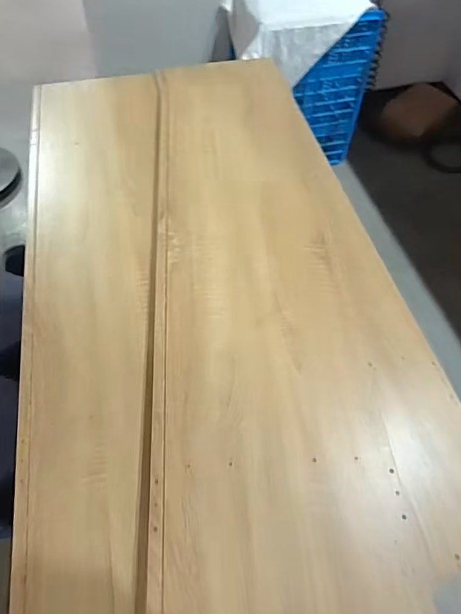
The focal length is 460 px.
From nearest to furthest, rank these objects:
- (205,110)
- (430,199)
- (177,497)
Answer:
(177,497), (205,110), (430,199)

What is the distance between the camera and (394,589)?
0.623 metres

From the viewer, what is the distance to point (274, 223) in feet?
3.251

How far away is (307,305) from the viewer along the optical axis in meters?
0.872

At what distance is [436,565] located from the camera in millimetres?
662

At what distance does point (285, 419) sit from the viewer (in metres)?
0.744

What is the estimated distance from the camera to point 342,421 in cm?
74.9

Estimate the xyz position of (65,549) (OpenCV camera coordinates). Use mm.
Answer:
(-236, 345, 660)

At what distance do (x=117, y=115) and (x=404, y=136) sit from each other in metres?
1.529

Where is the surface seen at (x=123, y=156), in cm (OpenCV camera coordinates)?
(-27.2, -38.1, 114.1)

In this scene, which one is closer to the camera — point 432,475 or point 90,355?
point 432,475

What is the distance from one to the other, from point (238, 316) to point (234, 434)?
22.8cm

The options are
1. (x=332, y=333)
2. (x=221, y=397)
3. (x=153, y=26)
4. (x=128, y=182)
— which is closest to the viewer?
(x=221, y=397)

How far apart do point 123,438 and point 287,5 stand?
61.67 inches

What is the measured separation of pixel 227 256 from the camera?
944 mm

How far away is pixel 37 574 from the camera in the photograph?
0.637 m

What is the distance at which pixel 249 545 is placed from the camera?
64.2 cm

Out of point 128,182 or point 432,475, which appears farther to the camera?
point 128,182

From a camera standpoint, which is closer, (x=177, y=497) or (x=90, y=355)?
(x=177, y=497)

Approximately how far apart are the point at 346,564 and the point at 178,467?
10.25 inches

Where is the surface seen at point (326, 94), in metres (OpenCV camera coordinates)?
(0.369, -0.828, 1.801)

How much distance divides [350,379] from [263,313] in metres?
0.193

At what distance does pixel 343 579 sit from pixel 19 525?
0.459m
